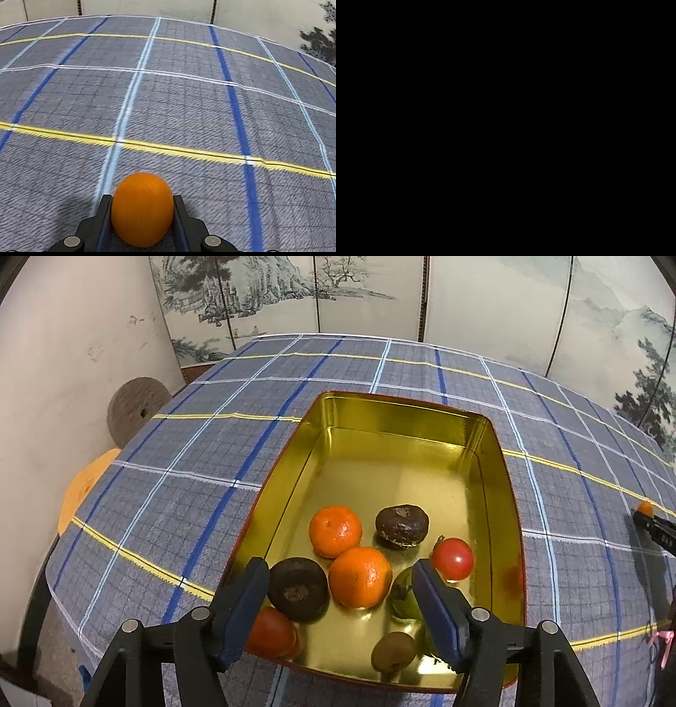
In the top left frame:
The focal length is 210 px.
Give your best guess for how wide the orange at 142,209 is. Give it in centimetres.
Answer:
That'd be about 3.1 centimetres.
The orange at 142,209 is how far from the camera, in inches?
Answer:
I'd say 3.8 inches.
